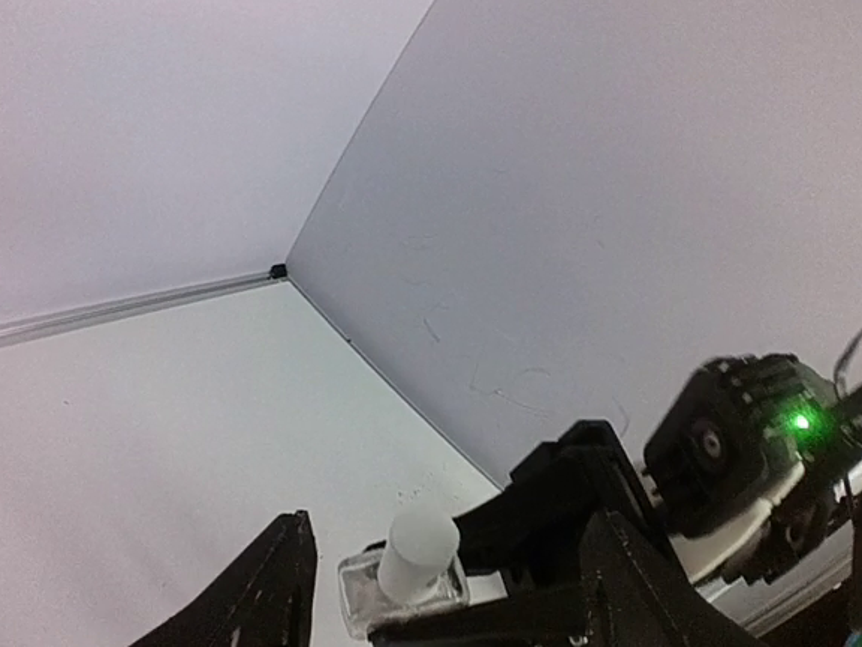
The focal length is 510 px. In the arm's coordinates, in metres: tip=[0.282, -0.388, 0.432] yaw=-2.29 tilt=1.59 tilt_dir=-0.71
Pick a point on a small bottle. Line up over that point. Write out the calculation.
Small bottle: pixel (403, 580)
Spot straight below the gripper: (420, 568)
Error right in the picture: about 0.002 m
Error up in the picture: about 0.003 m
Picture right, in the arm's axes = (cos(yaw), sin(yaw)) = (cos(-2.29), sin(-2.29)) = (-0.659, -0.752)
Picture up, in the arm's axes = (-sin(yaw), cos(yaw)) = (0.752, -0.659)
Move = error right * picture right + error up * picture up = 0.002 * (-0.659, -0.752) + 0.003 * (0.752, -0.659) = (0.001, -0.003) m
New position = tip + move = (0.282, -0.388) + (0.001, -0.003) = (0.283, -0.391) m
Distance to move = sqrt(0.001^2 + (-0.003)^2) = 0.003 m
Lined up to begin with (within 0.02 m)? 0.003 < 0.02, so yes
